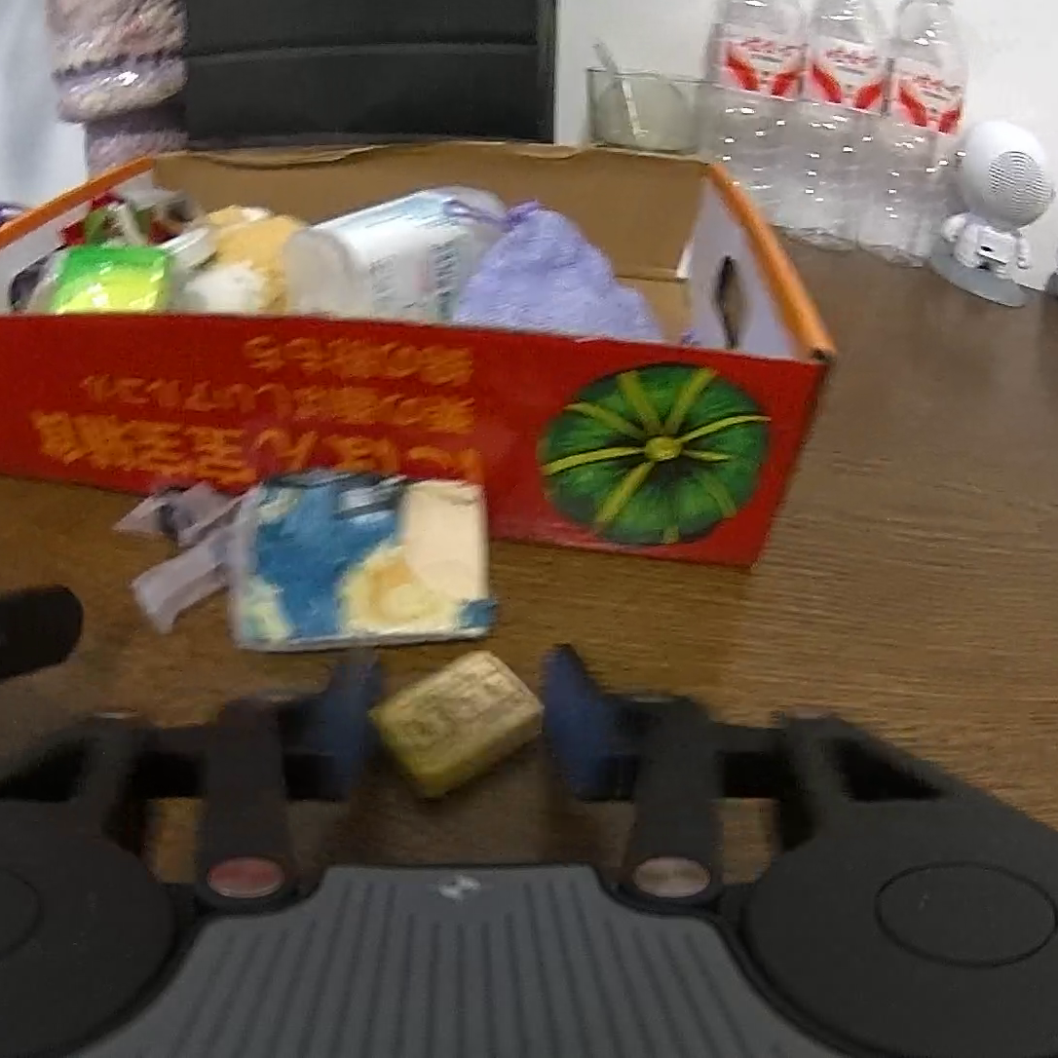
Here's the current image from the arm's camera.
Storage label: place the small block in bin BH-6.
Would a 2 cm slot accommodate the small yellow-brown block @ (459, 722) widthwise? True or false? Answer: false
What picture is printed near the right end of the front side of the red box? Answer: A round green shape with yellow lines radiating from its centre is printed there.
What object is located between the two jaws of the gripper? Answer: A small yellow-brown block with markings on its top is between the jaws.
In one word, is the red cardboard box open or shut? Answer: Open
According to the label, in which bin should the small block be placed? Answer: The small block should be placed in bin BH-6.
